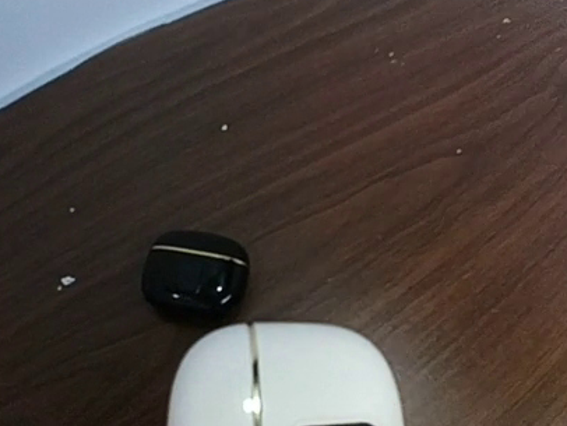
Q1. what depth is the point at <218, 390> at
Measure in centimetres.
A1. Looks like 7.5 centimetres.

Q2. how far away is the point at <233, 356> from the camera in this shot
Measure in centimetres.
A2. Estimated at 7.8 centimetres.

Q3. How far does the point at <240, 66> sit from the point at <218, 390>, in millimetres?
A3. That's roughly 296 millimetres.

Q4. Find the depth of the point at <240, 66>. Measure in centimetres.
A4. It's 33.5 centimetres away.

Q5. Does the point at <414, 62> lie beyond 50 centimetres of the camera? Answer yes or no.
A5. No

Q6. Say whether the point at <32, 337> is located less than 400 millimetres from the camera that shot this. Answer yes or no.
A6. Yes

